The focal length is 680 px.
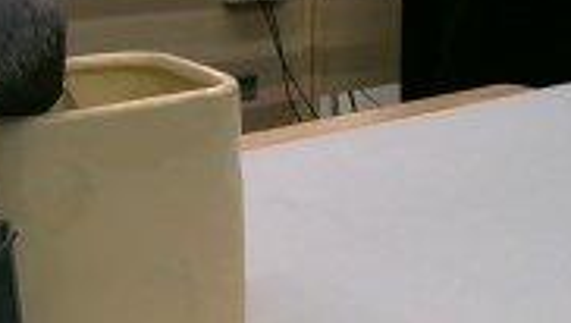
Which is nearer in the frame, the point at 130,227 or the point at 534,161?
the point at 130,227

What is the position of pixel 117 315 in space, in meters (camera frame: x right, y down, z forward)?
(-0.053, 0.049, 0.213)

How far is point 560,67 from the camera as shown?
1.586m

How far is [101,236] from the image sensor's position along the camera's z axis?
201 millimetres

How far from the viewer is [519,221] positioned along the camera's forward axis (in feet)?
1.261

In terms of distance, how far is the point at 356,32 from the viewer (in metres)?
1.874

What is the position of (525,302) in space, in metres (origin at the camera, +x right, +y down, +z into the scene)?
(0.107, 0.063, 0.302)

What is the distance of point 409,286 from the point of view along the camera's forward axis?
0.316 m

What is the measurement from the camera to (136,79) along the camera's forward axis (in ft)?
0.873

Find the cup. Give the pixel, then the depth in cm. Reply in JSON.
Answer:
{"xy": [114, 236], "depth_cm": 20.3}

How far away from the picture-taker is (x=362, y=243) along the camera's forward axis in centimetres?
35.8

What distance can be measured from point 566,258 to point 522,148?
0.178 meters

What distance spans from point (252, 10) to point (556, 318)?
1.436 m

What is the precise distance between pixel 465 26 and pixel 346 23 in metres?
0.357

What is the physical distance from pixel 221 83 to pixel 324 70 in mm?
1653

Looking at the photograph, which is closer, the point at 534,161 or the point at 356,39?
the point at 534,161

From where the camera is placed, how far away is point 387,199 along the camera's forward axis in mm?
417

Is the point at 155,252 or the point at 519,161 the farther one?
the point at 519,161
